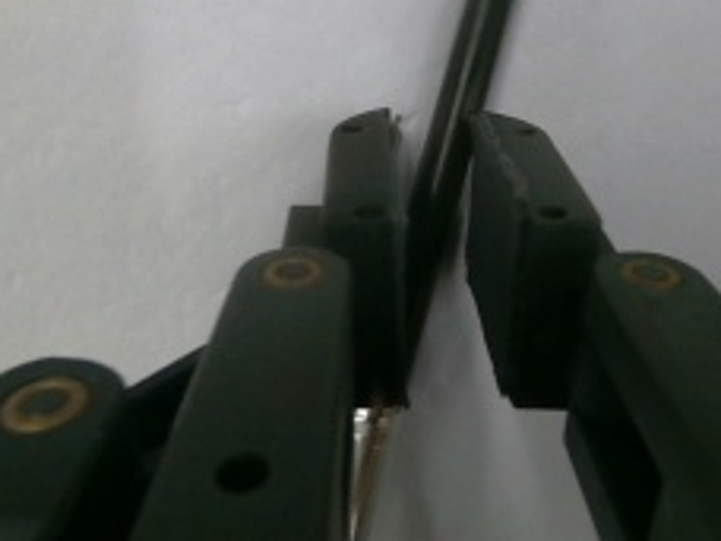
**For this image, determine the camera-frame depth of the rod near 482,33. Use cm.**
10.5 centimetres

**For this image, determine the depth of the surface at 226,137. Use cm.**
10.8 centimetres

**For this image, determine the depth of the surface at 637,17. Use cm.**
10.5 centimetres

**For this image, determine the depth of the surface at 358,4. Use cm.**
10.6 centimetres

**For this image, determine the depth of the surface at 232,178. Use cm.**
10.9 centimetres

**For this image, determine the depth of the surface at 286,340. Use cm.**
7.0 centimetres

